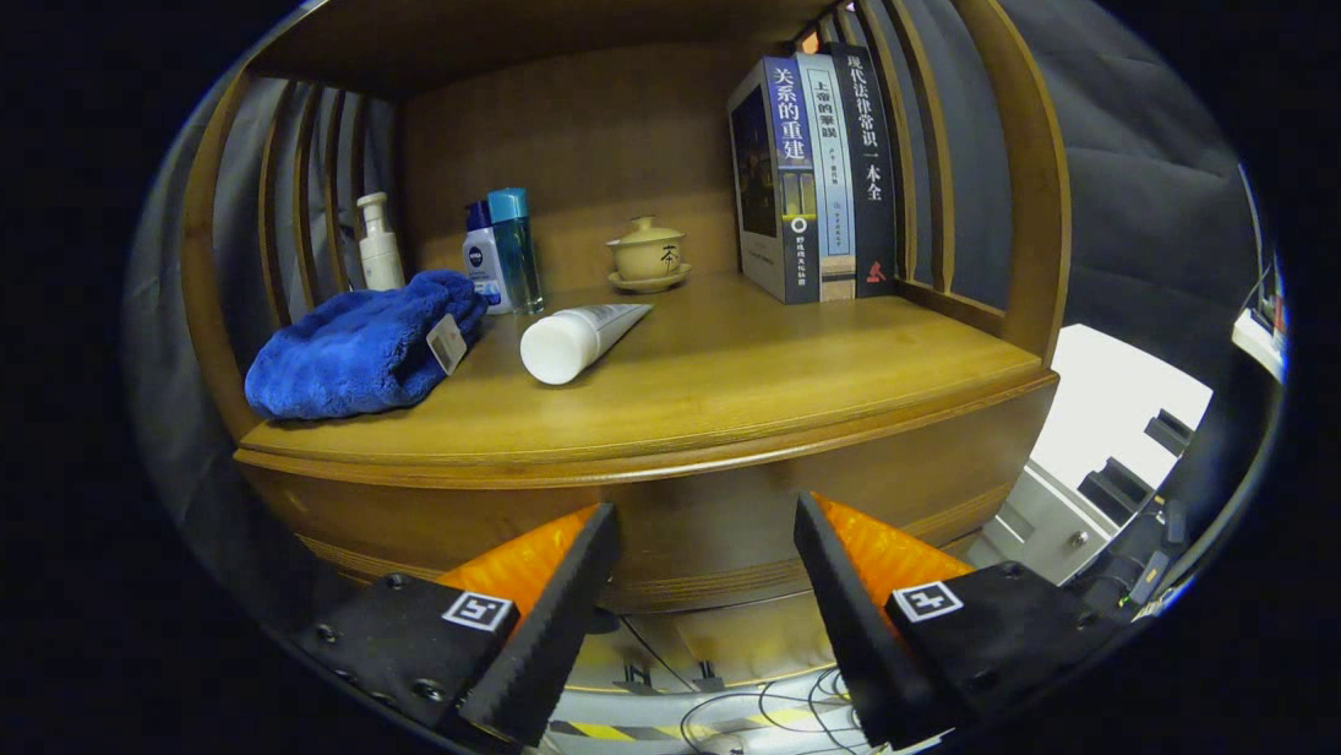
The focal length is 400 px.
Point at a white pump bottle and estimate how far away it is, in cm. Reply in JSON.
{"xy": [379, 246], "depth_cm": 30.3}
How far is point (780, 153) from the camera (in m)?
0.262
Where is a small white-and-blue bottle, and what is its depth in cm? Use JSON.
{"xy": [480, 260], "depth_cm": 35.6}
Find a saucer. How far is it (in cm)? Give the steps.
Pixel: (650, 284)
Opposite edges: (612, 284), (685, 276)
Apparent span = sqrt((685 - 612)**2 + (284 - 276)**2) = 73 px
True span ~ 7.3 cm
Depth = focal length * true span / apparent span = 400 * 7.3 / 73 = 40.0 cm
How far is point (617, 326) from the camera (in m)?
0.251
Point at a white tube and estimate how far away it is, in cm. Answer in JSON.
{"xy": [579, 337], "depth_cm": 19.9}
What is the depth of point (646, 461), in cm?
14.3
